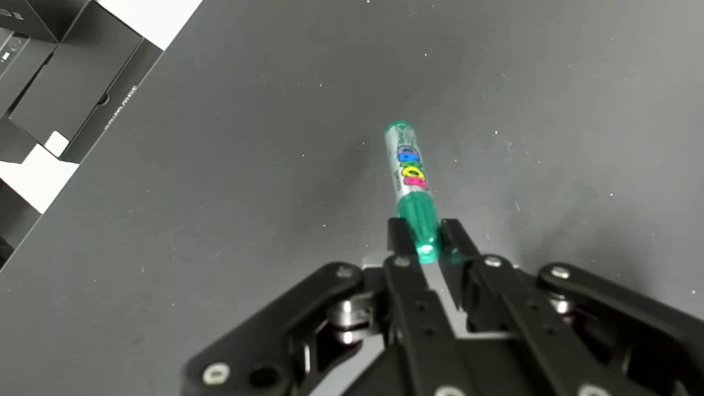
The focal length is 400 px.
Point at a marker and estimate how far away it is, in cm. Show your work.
Position in the image: (411, 165)
Edge pixels: (396, 196), (429, 188)
Apparent size = sqrt((429 - 396)^2 + (196 - 188)^2) = 34 px
Actual size: about 1.6 cm
Distance from the camera = focal length * actual size / apparent size = 400 * 1.6 / 34 = 18.8 cm
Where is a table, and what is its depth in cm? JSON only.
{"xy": [263, 181], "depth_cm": 36.7}
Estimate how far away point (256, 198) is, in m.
0.368
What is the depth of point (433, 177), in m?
0.345
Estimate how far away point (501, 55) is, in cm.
33.9
